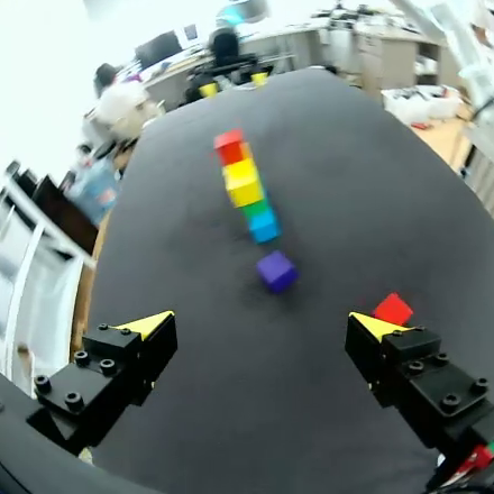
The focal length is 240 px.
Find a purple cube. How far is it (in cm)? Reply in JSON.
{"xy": [275, 272], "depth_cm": 25.3}
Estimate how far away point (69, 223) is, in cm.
138.6
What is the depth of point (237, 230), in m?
0.339
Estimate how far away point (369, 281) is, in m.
0.246
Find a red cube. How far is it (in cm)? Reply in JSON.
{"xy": [393, 308], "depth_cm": 19.4}
